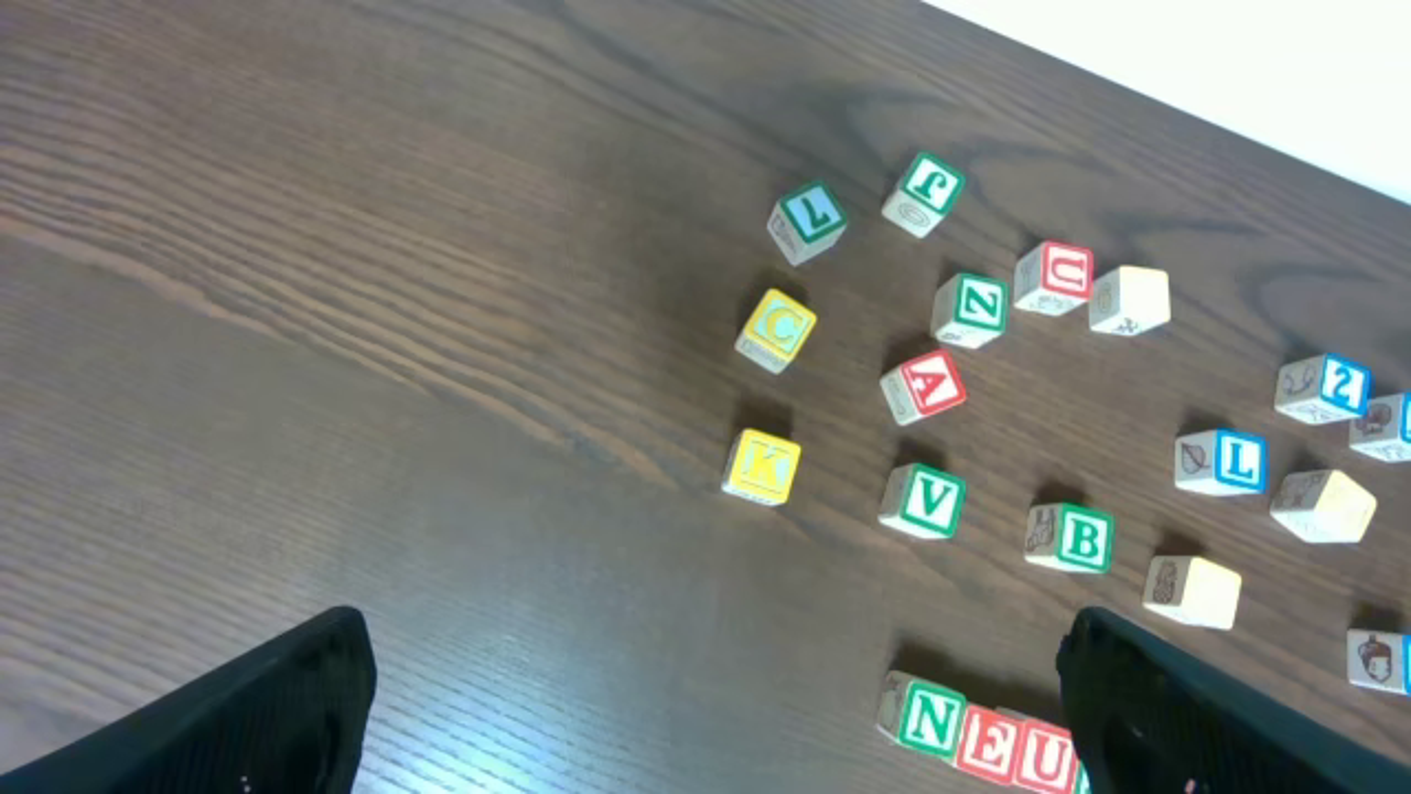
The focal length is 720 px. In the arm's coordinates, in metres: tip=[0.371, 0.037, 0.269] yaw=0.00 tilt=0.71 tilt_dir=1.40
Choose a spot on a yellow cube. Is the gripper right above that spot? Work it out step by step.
Yellow cube: at (761, 466)
Going straight down, the gripper lands at: (626, 592)
Error right in the image ≈ 0.062 m
Error up in the image ≈ 0.061 m
Image right, in the arm's axes = (cos(yaw), sin(yaw)) = (cos(0.00), sin(0.00)) = (1.000, 0.000)
Image up, in the arm's axes = (-sin(yaw), cos(yaw)) = (0.000, 1.000)
Move = error right × image right + error up × image up = 0.062 × (1.000, 0.000) + 0.061 × (0.000, 1.000) = (0.062, 0.061) m
Target = tip + move = (0.371, 0.037) + (0.062, 0.061) = (0.433, 0.098) m
Distance to move = √(0.062² + 0.061²) = 0.087 m
Lined up (within 0.02 m)? 0.087 ≥ 0.02, so no
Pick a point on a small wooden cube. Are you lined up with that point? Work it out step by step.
Small wooden cube: at (1193, 587)
Going straight down, the gripper lands at: (626, 592)
Error right in the image ≈ 0.291 m
Error up in the image ≈ 0.005 m
Image right, in the arm's axes = (cos(yaw), sin(yaw)) = (cos(0.00), sin(0.00)) = (1.000, 0.000)
Image up, in the arm's axes = (-sin(yaw), cos(yaw)) = (0.000, 1.000)
Move = error right × image right + error up × image up = 0.291 × (1.000, 0.000) + 0.005 × (0.000, 1.000) = (0.291, 0.005) m
Target = tip + move = (0.371, 0.037) + (0.291, 0.005) = (0.662, 0.042) m
Distance to move = √(0.291² + 0.005²) = 0.291 m
Lined up (within 0.02 m)? 0.291 ≥ 0.02, so no
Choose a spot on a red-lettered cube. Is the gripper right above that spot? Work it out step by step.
Red-lettered cube: at (922, 387)
Going straight down, the gripper lands at: (626, 592)
Error right in the image ≈ 0.147 m
Error up in the image ≈ 0.105 m
Image right, in the arm's axes = (cos(yaw), sin(yaw)) = (cos(0.00), sin(0.00)) = (1.000, 0.000)
Image up, in the arm's axes = (-sin(yaw), cos(yaw)) = (0.000, 1.000)
Move = error right × image right + error up × image up = 0.147 × (1.000, 0.000) + 0.105 × (0.000, 1.000) = (0.147, 0.105) m
Target = tip + move = (0.371, 0.037) + (0.147, 0.105) = (0.518, 0.142) m
Distance to move = √(0.147² + 0.105²) = 0.181 m
Lined up (within 0.02 m)? 0.181 ≥ 0.02, so no
